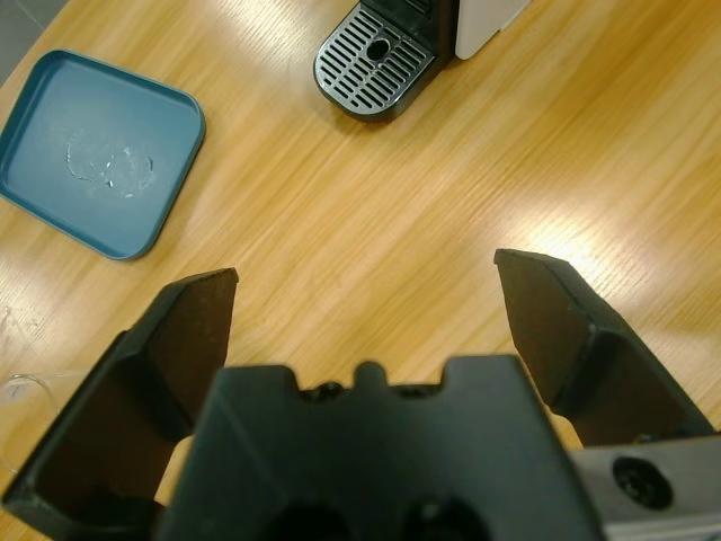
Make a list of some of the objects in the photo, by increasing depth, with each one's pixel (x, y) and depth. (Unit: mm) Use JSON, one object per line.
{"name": "clear glass cup", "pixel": [29, 404], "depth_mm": 326}
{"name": "blue tray", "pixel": [101, 153], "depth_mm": 330}

